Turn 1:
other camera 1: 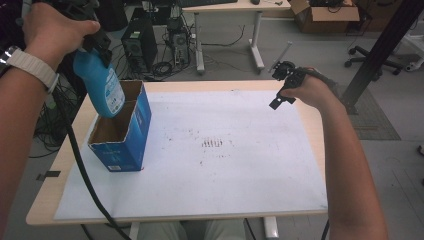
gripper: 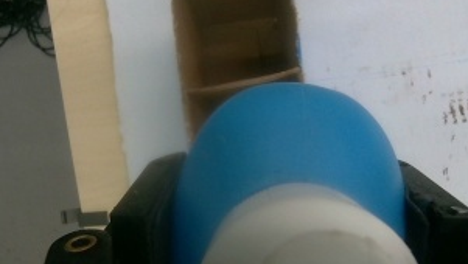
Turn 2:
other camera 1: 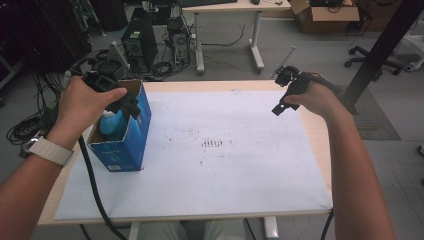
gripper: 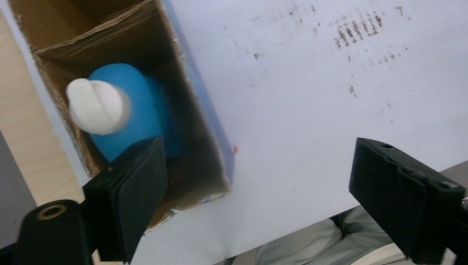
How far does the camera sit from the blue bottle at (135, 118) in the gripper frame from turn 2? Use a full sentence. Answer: As far as I can tell, the blue bottle at (135, 118) in the gripper frame from turn 2 is 6.3 inches from the camera.
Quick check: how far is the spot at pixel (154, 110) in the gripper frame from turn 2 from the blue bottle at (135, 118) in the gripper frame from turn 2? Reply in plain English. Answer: Straight-line distance, the spot at pixel (154, 110) in the gripper frame from turn 2 to the blue bottle at (135, 118) in the gripper frame from turn 2: 0.8 inches.
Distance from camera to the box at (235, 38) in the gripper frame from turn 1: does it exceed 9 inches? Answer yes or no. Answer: Yes
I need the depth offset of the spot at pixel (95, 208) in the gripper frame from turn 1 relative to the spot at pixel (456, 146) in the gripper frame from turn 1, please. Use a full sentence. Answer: Behind the spot at pixel (456, 146) in the gripper frame from turn 1, at a greater camera distance, sits the spot at pixel (95, 208) in the gripper frame from turn 1, by 2.5 inches.
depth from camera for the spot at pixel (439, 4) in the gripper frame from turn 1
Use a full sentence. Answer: The photo places the spot at pixel (439, 4) in the gripper frame from turn 1 at a depth of 16.5 inches.
